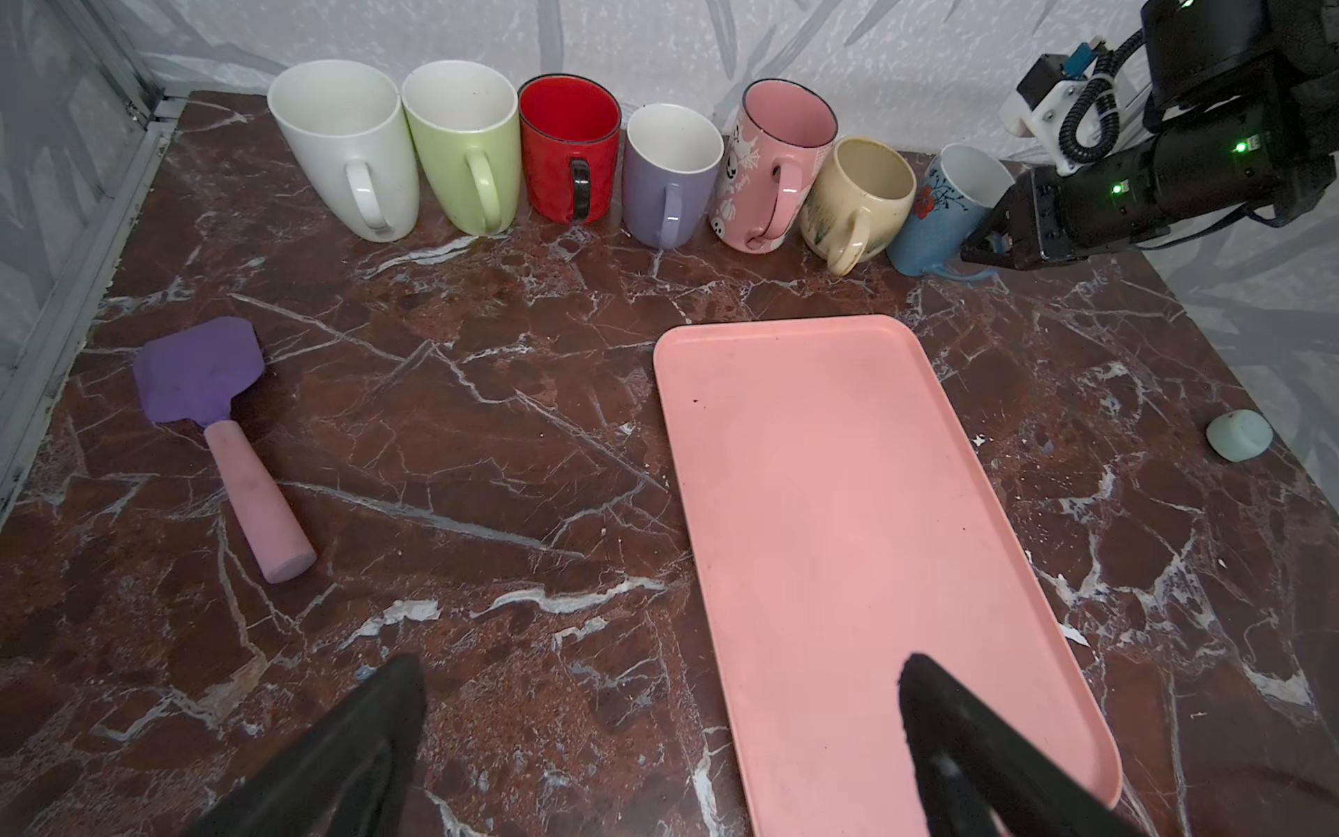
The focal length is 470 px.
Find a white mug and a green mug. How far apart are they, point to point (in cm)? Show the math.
White mug: pixel (337, 109), depth ≈ 35.7 cm
Green mug: pixel (457, 97), depth ≈ 38.3 cm
Gap in the image plane ≈ 8.4 cm
Depth gap = 38.3 − 35.7 = 2.6 cm
Distance = √(gap in the image plane² + depth gap²) = √(8.4² + 2.6²) = 8.8 cm
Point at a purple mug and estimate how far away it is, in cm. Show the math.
Location: (676, 146)
Edges: (622, 172), (714, 181)
Size in the image = √((714 − 622)² + (181 − 172)²) = 92 px
Real size ≈ 8.0 cm
Distance from the camera = focal length × real size / size in the image = 470 × 8.0 / 92 = 40.9 cm
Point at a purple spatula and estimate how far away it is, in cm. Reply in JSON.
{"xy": [192, 367], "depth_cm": 30.9}
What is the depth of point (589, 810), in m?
0.267
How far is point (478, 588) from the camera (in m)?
0.305
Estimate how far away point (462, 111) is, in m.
0.391
